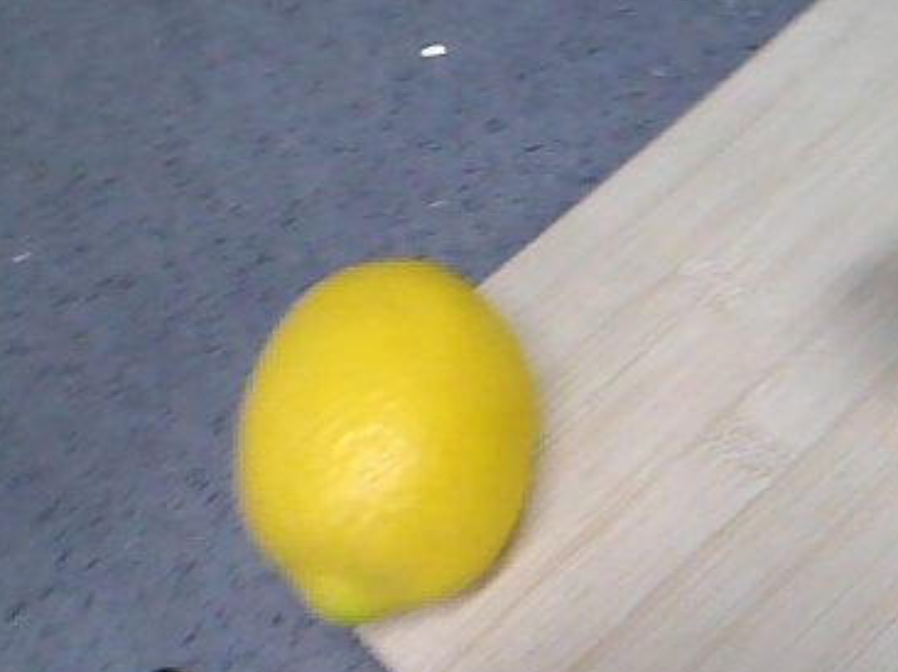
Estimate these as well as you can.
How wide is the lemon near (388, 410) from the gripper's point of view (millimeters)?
67
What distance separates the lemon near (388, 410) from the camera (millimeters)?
245
